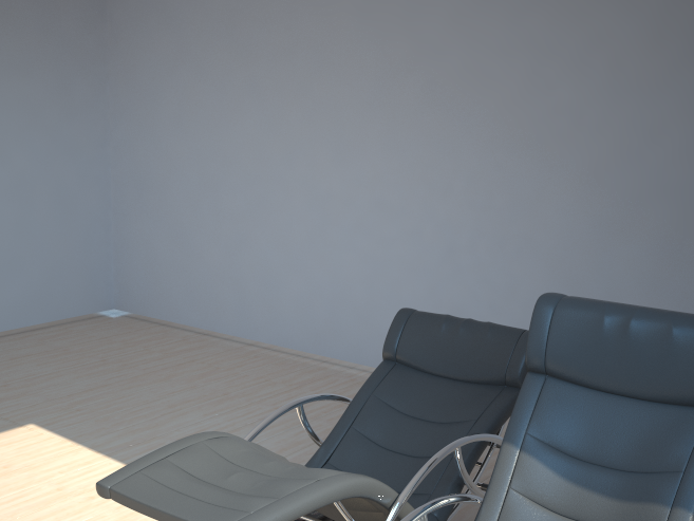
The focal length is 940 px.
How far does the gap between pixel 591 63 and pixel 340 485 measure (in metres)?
3.52

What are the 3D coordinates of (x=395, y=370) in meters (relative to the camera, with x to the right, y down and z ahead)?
(0.22, 0.51, 4.32)

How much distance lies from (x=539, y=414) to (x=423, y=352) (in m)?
1.11

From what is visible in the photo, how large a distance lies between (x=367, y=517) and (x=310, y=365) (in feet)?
11.4

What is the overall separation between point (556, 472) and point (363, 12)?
4154 mm

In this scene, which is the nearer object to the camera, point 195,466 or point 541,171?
point 195,466

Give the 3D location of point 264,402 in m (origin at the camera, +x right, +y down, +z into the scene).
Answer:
(-0.53, 0.92, 6.02)

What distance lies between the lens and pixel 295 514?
9.23ft

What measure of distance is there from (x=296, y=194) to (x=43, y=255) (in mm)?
2284

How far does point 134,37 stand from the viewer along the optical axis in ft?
25.6

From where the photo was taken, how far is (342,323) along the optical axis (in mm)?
6875

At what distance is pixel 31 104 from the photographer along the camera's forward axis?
7445 mm

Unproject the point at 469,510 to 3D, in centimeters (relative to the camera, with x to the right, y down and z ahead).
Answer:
(59, 121, 448)

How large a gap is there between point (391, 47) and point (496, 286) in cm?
176

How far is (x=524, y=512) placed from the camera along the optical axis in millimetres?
3082

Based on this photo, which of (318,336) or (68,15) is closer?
(318,336)

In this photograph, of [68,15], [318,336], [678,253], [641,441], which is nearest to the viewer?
[641,441]

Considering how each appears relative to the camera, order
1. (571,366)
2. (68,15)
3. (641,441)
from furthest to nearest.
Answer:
(68,15) > (571,366) > (641,441)

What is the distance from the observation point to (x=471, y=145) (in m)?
6.09

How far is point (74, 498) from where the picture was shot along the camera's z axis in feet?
14.7

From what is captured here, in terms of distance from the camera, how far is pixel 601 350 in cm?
321

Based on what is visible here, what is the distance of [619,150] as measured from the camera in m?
5.53
